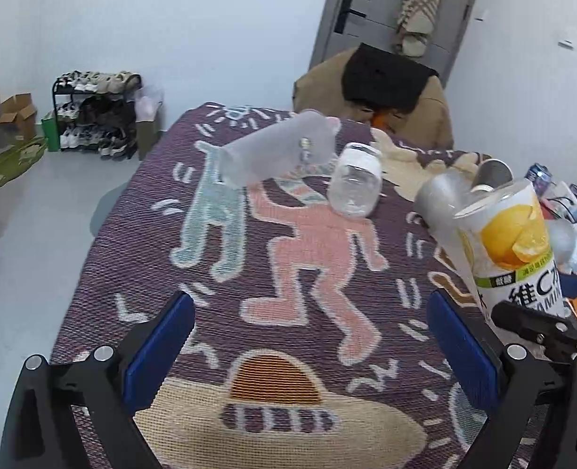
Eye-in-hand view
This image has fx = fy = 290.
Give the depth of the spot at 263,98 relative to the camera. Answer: About 162.7 cm.
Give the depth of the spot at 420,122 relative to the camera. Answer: About 82.8 cm.
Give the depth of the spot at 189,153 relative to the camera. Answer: About 38.3 cm.
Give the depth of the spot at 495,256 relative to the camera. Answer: About 13.7 cm.
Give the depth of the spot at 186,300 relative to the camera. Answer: About 11.0 cm.
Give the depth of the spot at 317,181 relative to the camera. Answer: About 40.7 cm.
